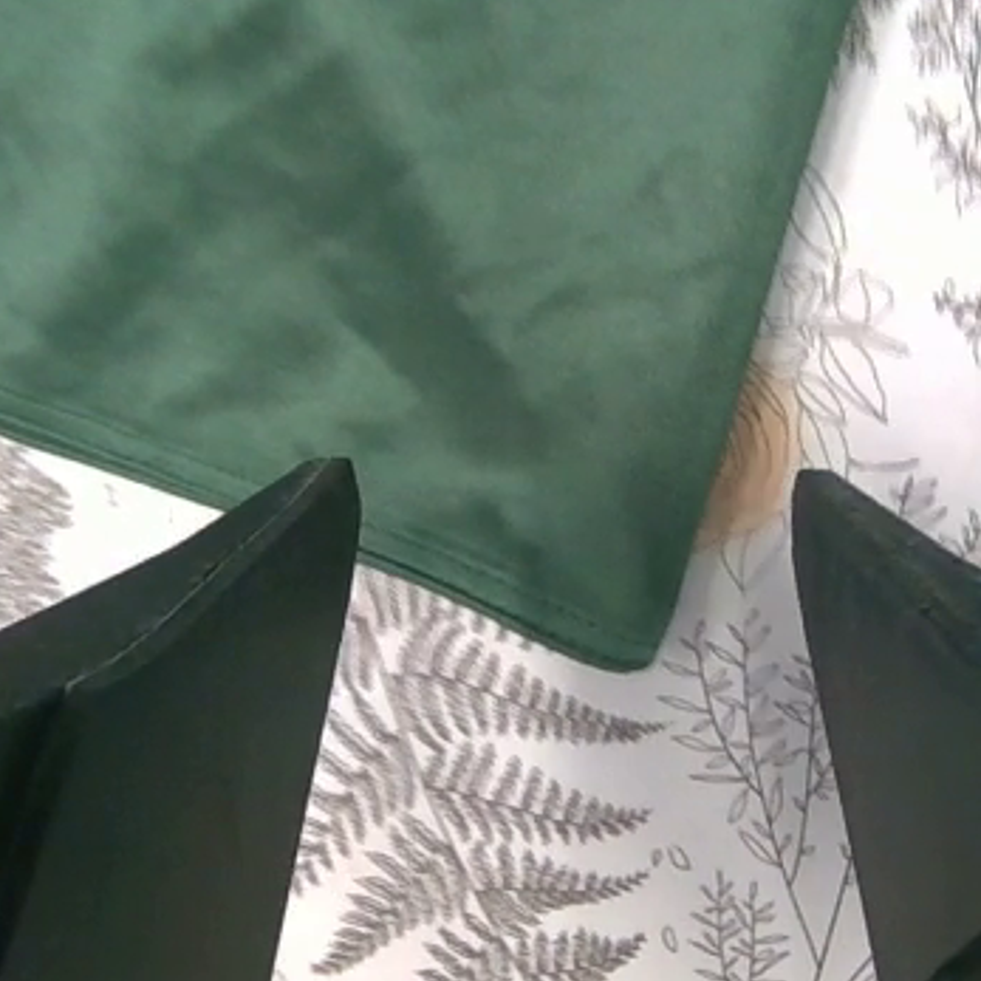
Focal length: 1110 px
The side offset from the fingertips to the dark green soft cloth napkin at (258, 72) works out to 6.3cm to the left.
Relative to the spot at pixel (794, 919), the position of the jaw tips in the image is higher.
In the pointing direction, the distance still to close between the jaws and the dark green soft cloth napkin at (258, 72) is 10.2cm.
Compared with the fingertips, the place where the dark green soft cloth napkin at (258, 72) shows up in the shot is higher.
